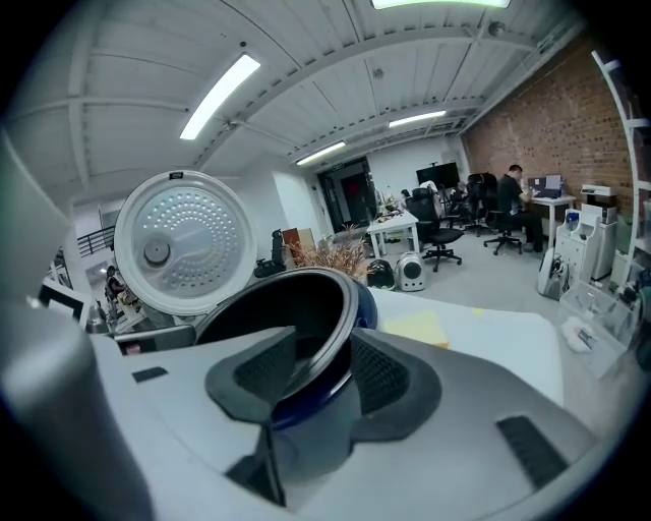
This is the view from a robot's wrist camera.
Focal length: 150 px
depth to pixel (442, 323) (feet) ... 1
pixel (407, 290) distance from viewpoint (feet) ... 5
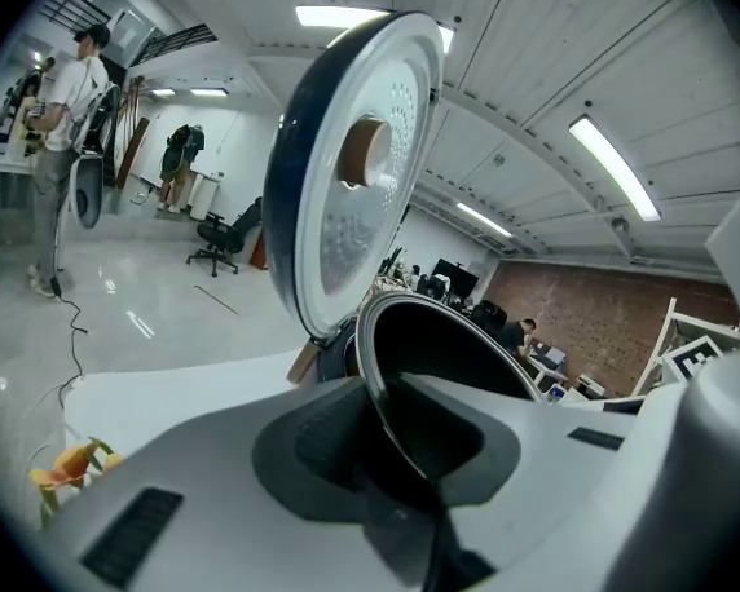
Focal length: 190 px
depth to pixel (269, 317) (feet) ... 6
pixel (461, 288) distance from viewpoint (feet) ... 15
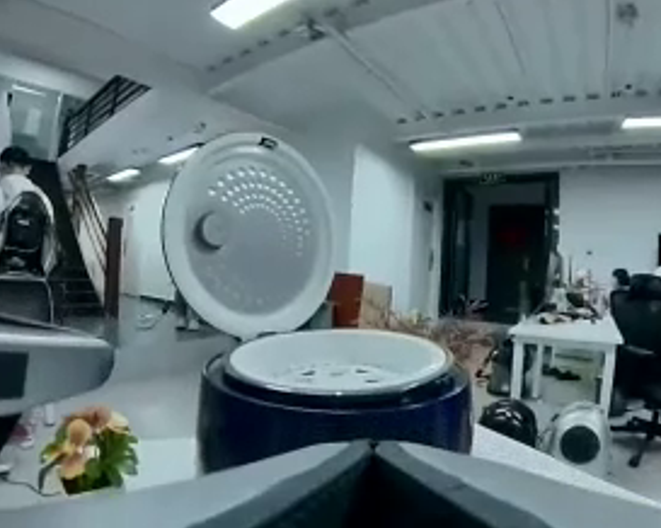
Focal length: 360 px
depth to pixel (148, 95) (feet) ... 12
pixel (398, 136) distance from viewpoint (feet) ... 14
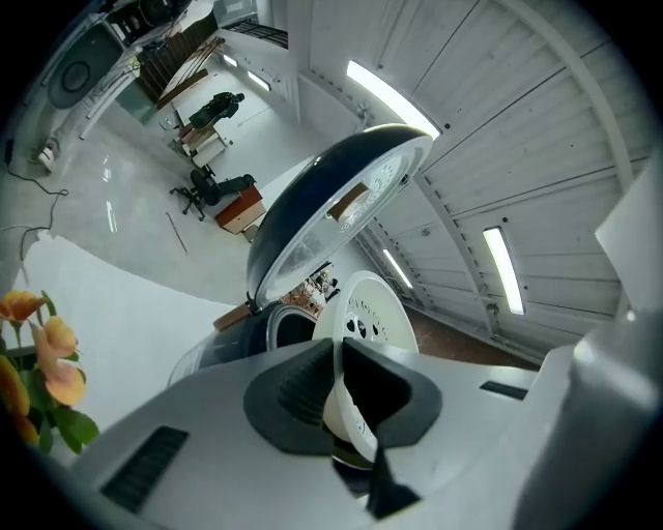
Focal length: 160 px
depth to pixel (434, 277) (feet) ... 10
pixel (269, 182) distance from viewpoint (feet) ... 9
